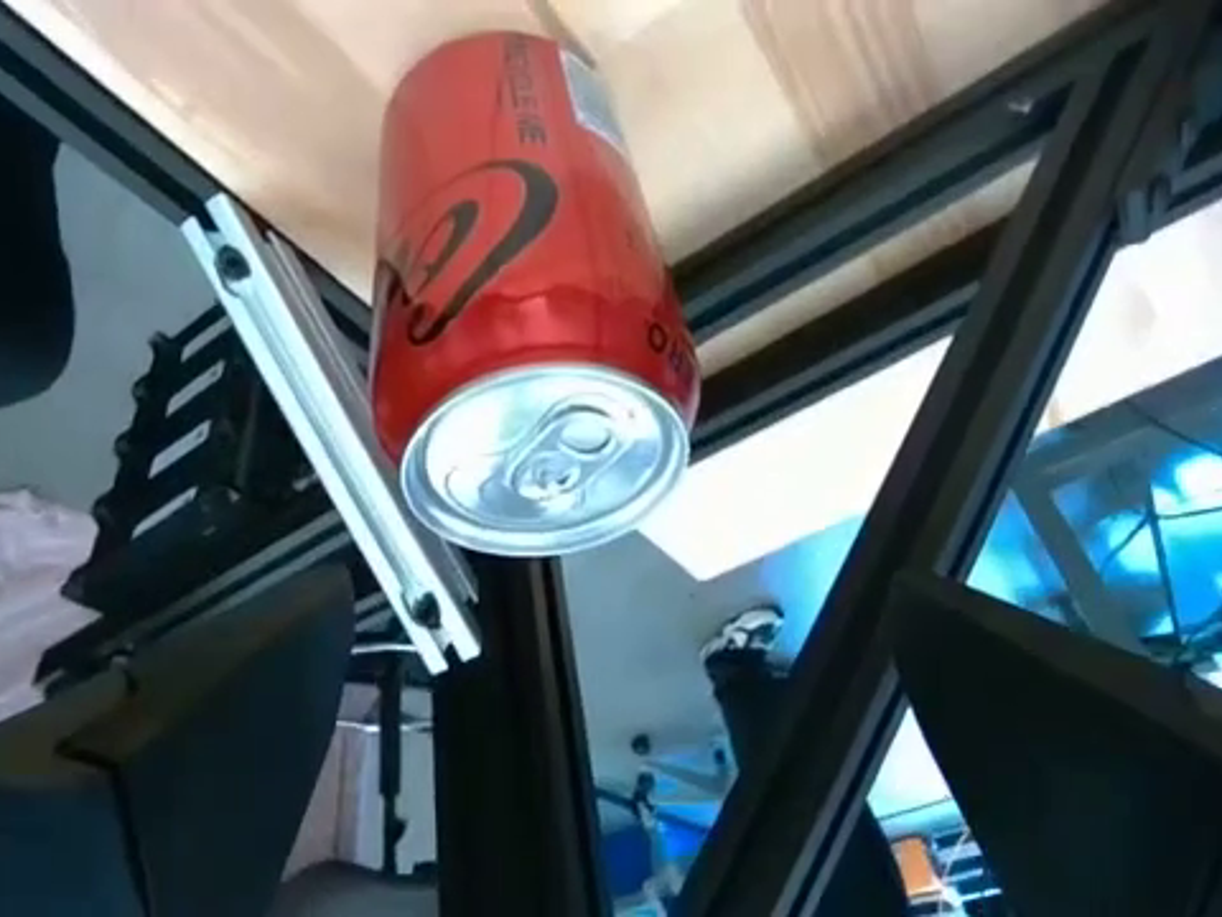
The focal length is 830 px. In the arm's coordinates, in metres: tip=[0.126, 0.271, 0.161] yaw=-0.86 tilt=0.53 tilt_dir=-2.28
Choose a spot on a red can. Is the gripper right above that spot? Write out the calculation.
Red can: at (528, 317)
Going straight down, the gripper lands at: (592, 381)
Gap right in the picture ≈ -0.010 m
Gap up in the picture ≈ 0.006 m
Picture right, in the arm's axes = (cos(yaw), sin(yaw)) = (cos(-0.86), sin(-0.86)) = (0.652, -0.758)
Picture up, in the arm's axes = (-sin(yaw), cos(yaw)) = (0.758, 0.652)
Move = gap right × picture right + gap up × picture up = -0.010 × (0.652, -0.758) + 0.006 × (0.758, 0.652) = (-0.002, 0.011) m
New position = tip + move = (0.126, 0.271) + (-0.002, 0.011) = (0.124, 0.282) m
Distance to move = √((-0.002)² + 0.011²) = 0.011 m
Lined up (within 0.02 m)? 0.011 < 0.02, so yes
